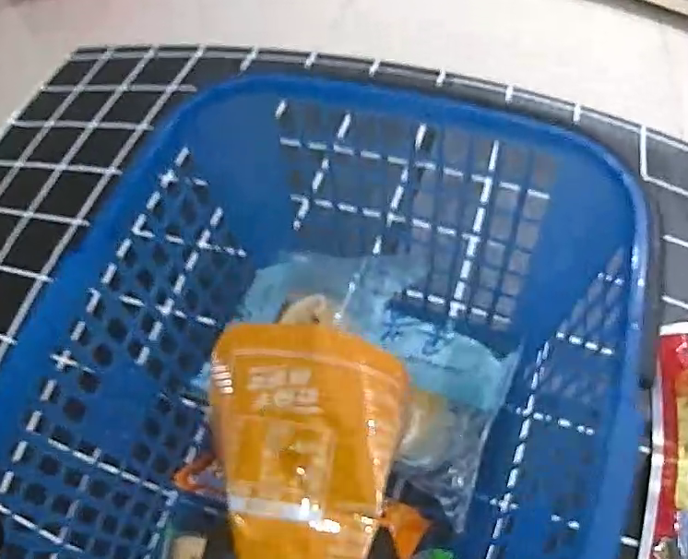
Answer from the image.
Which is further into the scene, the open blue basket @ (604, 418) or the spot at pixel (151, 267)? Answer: spot at pixel (151, 267)
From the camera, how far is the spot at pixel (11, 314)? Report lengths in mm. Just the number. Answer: 323
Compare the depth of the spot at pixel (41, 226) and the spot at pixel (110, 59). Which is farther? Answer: spot at pixel (110, 59)
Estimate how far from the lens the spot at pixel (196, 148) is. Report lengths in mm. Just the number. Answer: 215
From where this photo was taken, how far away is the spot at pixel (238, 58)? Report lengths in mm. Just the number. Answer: 441
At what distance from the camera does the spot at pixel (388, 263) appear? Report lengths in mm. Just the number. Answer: 236
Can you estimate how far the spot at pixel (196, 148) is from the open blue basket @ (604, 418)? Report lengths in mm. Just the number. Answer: 173
